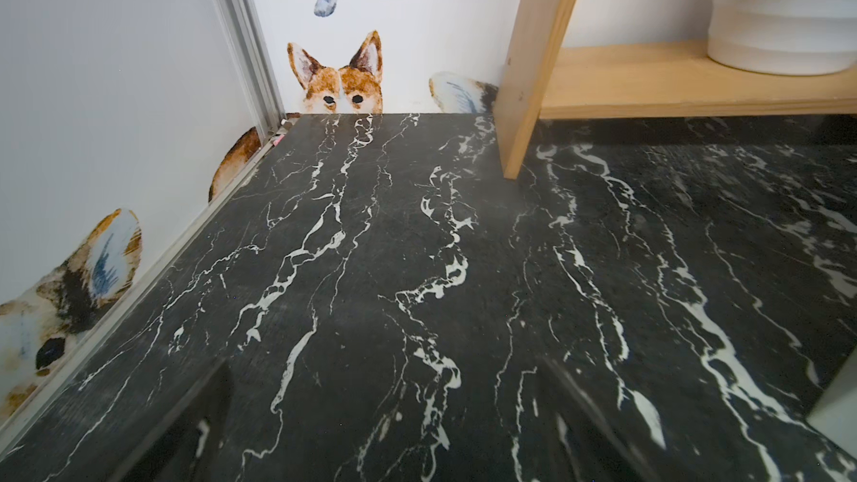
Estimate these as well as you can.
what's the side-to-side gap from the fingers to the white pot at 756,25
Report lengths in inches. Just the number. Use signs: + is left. -11.9
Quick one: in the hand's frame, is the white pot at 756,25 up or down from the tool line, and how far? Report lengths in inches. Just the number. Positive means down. -3.3
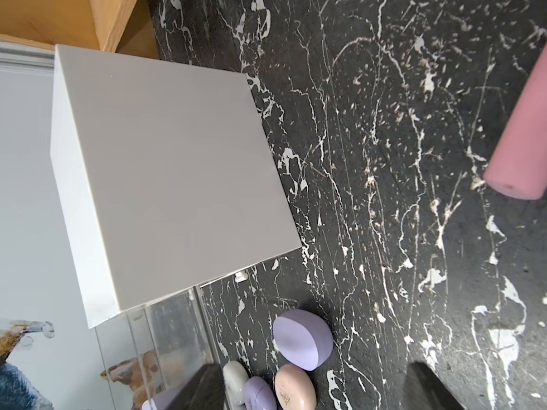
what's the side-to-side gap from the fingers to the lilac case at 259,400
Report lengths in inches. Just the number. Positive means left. 2.5
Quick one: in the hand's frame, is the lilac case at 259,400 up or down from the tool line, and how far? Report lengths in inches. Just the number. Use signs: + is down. 9.8
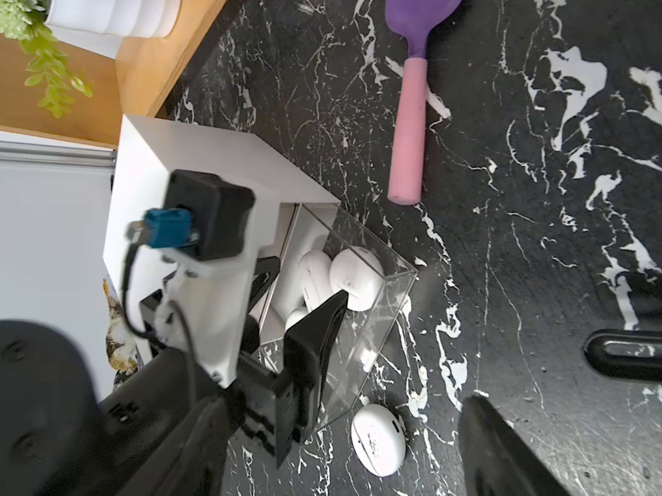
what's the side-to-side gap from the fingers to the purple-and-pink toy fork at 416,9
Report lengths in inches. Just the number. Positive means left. -2.1
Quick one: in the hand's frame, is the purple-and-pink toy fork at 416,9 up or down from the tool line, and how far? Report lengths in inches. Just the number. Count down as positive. -3.3
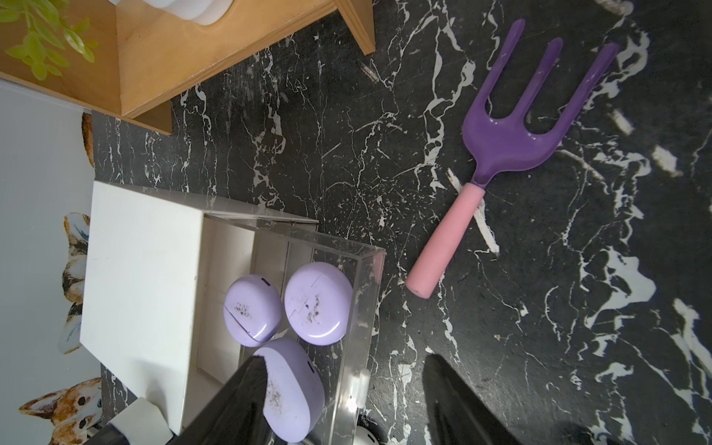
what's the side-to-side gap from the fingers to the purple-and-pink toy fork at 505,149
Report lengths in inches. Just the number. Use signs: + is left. -5.1
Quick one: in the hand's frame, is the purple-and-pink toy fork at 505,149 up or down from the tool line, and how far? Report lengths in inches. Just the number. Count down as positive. -1.9
